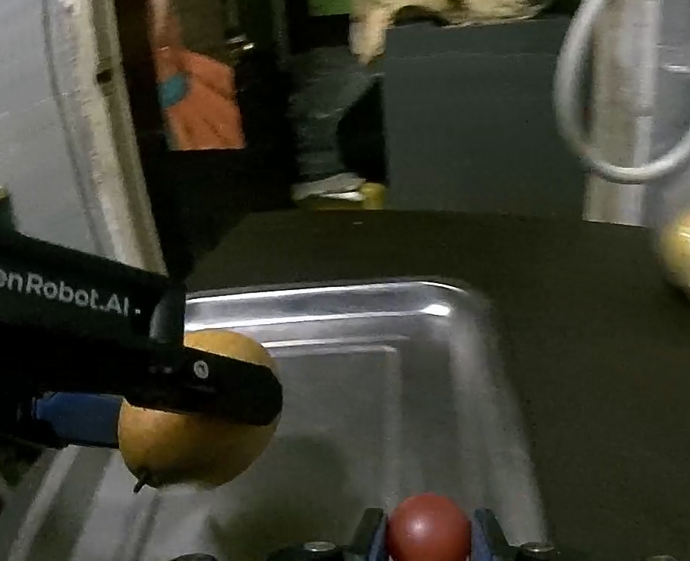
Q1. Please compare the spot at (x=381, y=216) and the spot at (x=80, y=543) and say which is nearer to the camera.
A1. spot at (x=80, y=543)

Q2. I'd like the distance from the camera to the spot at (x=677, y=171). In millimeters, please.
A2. 561

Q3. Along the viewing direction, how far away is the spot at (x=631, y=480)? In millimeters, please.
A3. 201

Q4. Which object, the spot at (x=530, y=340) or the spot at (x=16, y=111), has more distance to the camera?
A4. spot at (x=16, y=111)

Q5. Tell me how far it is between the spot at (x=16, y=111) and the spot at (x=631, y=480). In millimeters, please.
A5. 968

